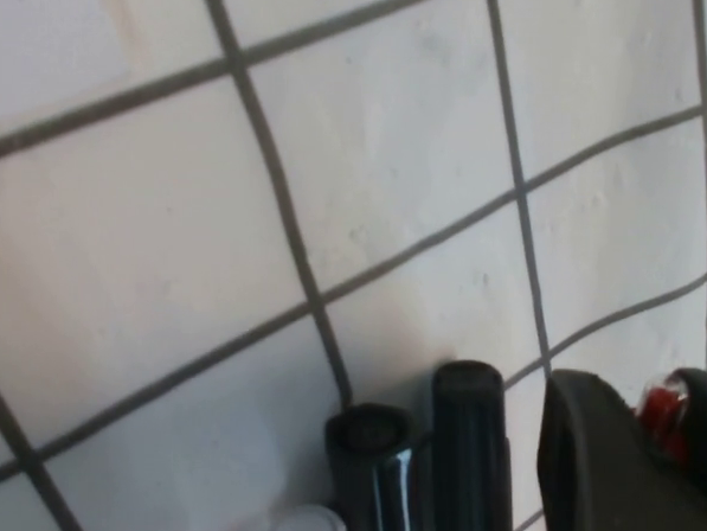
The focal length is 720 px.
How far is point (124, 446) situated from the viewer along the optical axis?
0.130 m

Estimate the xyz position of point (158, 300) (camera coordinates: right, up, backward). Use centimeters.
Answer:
(-3.4, -0.6, -12.8)

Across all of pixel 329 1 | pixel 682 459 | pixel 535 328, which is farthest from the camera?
pixel 535 328

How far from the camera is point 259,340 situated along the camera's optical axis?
0.140 metres

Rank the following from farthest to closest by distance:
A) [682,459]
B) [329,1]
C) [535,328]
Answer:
1. [535,328]
2. [329,1]
3. [682,459]

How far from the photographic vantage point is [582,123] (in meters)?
0.171

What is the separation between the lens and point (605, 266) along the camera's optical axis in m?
0.187

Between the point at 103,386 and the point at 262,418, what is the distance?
32mm

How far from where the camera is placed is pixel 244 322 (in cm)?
13.7

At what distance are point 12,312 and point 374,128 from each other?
0.238ft

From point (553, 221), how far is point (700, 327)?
0.077 metres

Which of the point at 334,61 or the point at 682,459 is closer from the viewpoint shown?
the point at 682,459

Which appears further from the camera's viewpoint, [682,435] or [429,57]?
[429,57]

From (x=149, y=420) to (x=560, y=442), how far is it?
0.238 ft

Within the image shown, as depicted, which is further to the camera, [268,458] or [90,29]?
[268,458]

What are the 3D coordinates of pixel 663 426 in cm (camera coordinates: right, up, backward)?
(4.6, -2.4, -10.7)

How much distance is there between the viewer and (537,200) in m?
0.169

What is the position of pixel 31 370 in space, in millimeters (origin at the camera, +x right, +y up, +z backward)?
(-53, -17, -119)

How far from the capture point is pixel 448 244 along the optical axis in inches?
6.25

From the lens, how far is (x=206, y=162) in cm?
12.6

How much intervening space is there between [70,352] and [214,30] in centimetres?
5.9

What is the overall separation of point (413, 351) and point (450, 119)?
0.051 metres

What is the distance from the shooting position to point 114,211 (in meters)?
0.120
